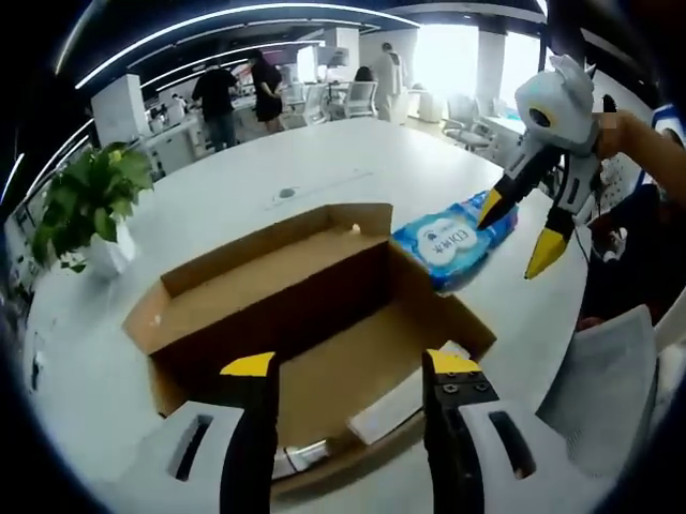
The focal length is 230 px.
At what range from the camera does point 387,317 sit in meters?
0.27

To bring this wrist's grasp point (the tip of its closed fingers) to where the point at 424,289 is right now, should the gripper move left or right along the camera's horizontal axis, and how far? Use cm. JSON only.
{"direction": "right", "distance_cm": 7.7}

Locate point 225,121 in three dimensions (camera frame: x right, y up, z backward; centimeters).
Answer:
(-143.6, 152.7, -195.9)

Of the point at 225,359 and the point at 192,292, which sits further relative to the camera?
the point at 192,292

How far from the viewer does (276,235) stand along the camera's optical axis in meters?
0.33

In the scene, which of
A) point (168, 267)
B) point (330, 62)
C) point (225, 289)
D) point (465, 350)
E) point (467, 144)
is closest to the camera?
point (465, 350)

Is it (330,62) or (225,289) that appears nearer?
(225,289)

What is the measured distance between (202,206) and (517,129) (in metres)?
2.54

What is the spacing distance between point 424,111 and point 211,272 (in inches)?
191.67

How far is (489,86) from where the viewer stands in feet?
9.36

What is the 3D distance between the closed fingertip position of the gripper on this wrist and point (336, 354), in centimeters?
13.0

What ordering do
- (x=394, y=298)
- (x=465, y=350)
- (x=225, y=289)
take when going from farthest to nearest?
(x=394, y=298), (x=225, y=289), (x=465, y=350)

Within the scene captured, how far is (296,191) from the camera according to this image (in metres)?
0.49

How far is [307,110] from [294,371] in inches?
99.84

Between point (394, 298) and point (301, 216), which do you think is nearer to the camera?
point (394, 298)

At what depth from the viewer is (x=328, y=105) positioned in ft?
7.97

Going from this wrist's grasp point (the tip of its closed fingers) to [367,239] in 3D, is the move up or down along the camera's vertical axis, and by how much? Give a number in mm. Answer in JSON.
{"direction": "up", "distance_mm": 69}

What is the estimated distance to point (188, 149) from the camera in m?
2.10

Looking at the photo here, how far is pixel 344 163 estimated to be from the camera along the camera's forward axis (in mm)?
597

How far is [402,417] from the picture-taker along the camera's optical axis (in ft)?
0.45

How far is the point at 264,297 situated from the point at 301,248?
4.71 inches

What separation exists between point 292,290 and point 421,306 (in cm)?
13.8

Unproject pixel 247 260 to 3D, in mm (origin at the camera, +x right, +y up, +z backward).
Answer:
(-156, -8, -315)

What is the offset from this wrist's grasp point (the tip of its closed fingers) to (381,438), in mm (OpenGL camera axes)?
(25, -87, -3)

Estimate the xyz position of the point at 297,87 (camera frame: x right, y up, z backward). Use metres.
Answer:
(-1.048, 3.262, -3.419)

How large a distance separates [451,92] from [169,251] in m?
3.04

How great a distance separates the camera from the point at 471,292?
294 millimetres
